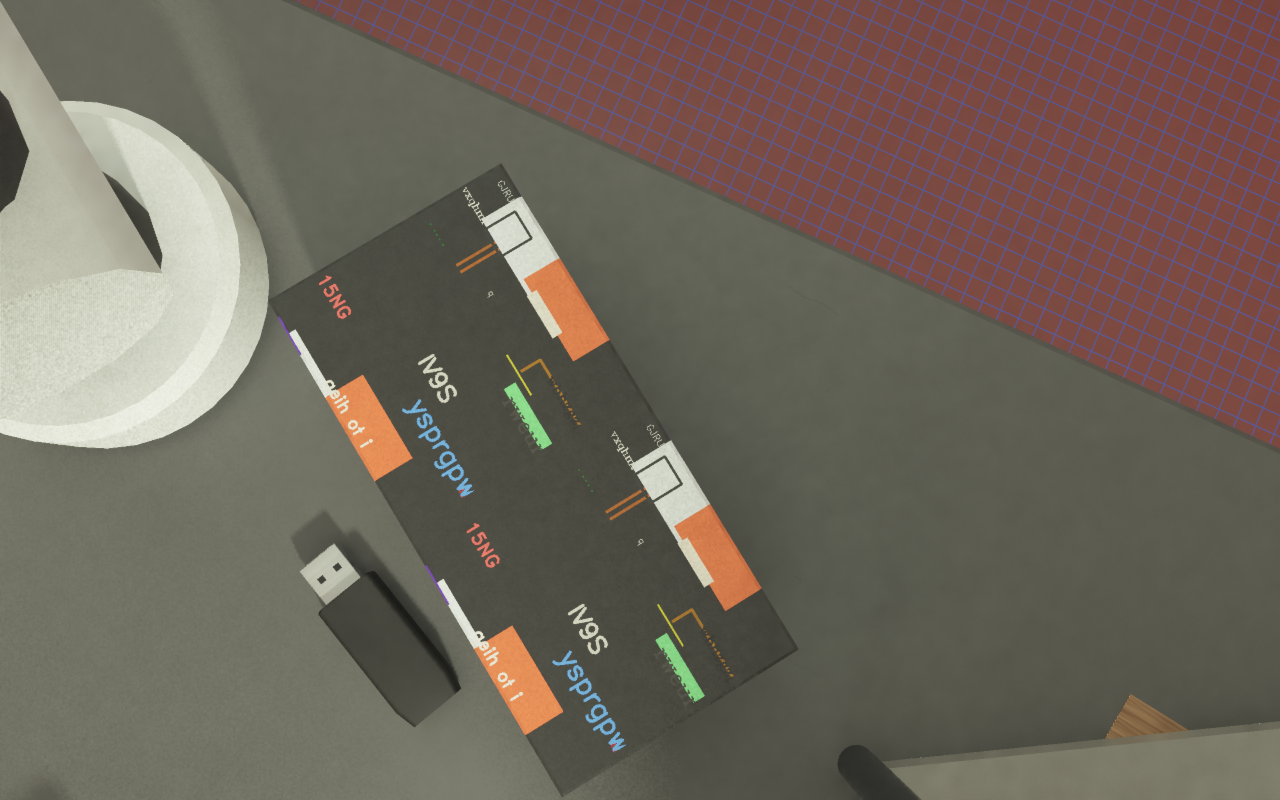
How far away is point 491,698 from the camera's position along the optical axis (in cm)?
34.9

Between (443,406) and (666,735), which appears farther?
(666,735)

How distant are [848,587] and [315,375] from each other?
0.160m

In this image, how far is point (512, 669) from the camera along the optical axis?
0.890 ft

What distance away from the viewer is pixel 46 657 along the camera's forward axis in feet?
1.141

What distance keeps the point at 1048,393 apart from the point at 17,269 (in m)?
0.261

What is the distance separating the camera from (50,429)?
31.9cm

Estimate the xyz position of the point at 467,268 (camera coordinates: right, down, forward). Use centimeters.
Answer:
(-3.8, -2.9, 27.9)

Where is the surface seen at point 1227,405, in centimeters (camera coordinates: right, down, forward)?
(54.9, 0.5, 119.4)

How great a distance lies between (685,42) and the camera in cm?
121.6

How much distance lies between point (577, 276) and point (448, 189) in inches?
1.74

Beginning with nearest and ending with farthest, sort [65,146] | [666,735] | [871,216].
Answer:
[65,146] → [666,735] → [871,216]

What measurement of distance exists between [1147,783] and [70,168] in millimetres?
301

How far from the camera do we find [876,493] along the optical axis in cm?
35.5

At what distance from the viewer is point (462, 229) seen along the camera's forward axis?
279mm

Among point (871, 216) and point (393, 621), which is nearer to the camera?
point (393, 621)

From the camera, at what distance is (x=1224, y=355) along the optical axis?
1.198m
